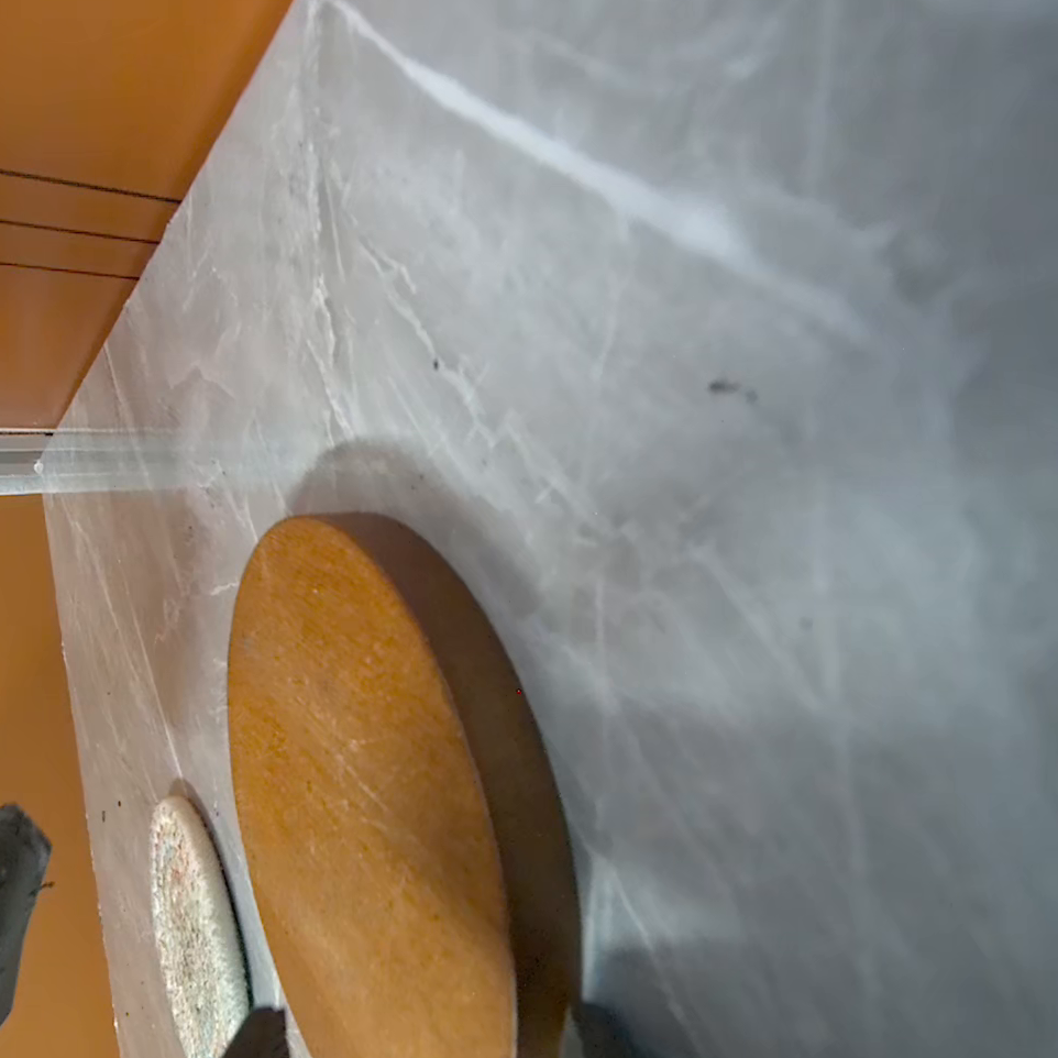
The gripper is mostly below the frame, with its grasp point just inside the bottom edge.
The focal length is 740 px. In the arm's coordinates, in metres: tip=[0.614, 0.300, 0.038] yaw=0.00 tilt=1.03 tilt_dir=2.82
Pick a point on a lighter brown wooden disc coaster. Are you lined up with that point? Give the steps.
Lighter brown wooden disc coaster: at (401, 828)
Where the gripper would land if it went straight down: (478, 1022)
Error right in the image ≈ -0.019 m
Error up in the image ≈ 0.018 m
Image right, in the arm's axes = (cos(yaw), sin(yaw)) = (cos(0.00), sin(0.00)) = (1.000, 0.000)
Image up, in the arm's axes = (-sin(yaw), cos(yaw)) = (0.000, 1.000)
Move = error right × image right + error up × image up = -0.019 × (1.000, 0.000) + 0.018 × (0.000, 1.000) = (-0.019, 0.018) m
Target = tip + move = (0.614, 0.300) + (-0.019, 0.018) = (0.595, 0.318) m
Distance to move = √((-0.019)² + 0.018²) = 0.026 m
Lined up (within 0.02 m)? 0.026 ≥ 0.02, so no
